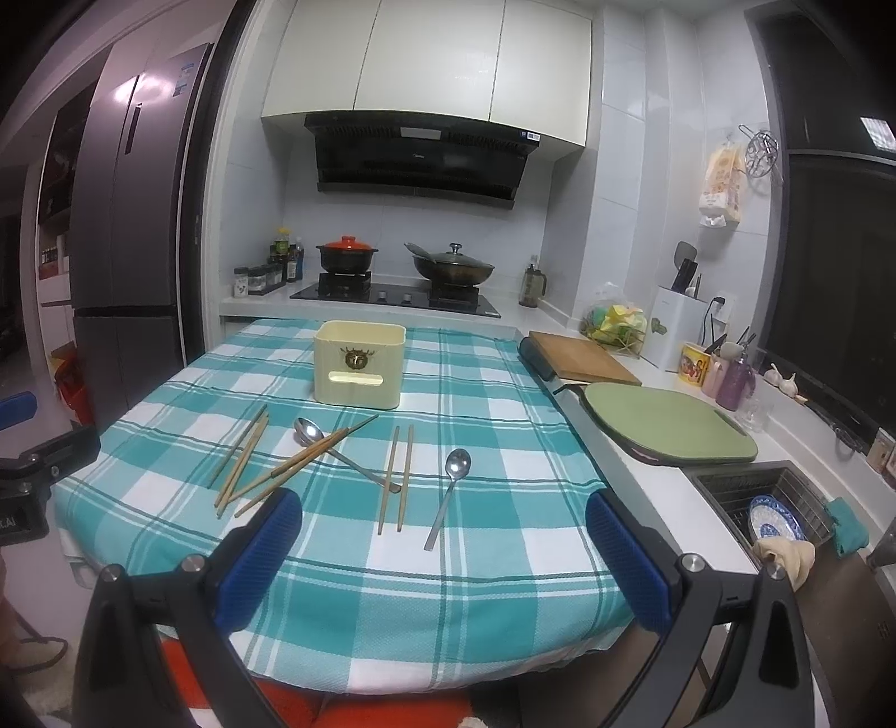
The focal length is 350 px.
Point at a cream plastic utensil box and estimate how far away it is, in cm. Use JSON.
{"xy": [359, 360], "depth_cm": 57.1}
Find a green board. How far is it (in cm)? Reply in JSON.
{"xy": [670, 428], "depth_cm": 51.6}
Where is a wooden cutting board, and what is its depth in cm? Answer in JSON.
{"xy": [580, 360], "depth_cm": 77.7}
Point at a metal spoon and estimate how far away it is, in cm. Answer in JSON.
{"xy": [458, 461], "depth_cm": 47.6}
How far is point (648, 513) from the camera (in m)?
0.354
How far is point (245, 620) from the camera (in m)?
0.064
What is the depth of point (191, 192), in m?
0.749
